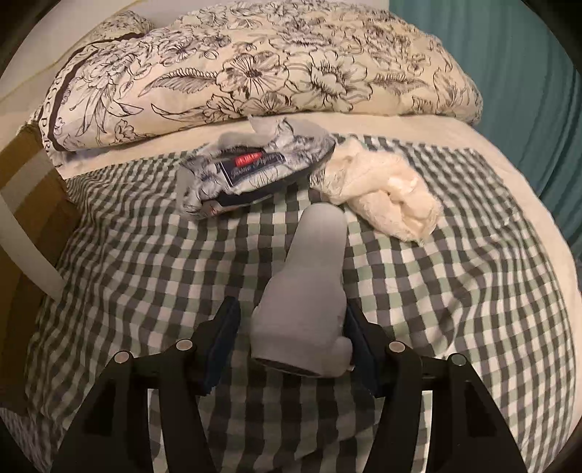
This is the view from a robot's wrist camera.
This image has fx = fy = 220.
**Determine whether the point at (355, 313) or the point at (175, 195) is closer to the camera.
A: the point at (175, 195)
B: the point at (355, 313)**
B

**Seen from the camera, which is farther off, the grey sock seen at (309, 291) or the point at (153, 270)?
A: the grey sock seen at (309, 291)
B: the point at (153, 270)**
B

**How much distance lies between the grey sock seen at (309, 291) and the point at (355, 313), point to point?
A: 1.0 in
B: 0.5 in**
A

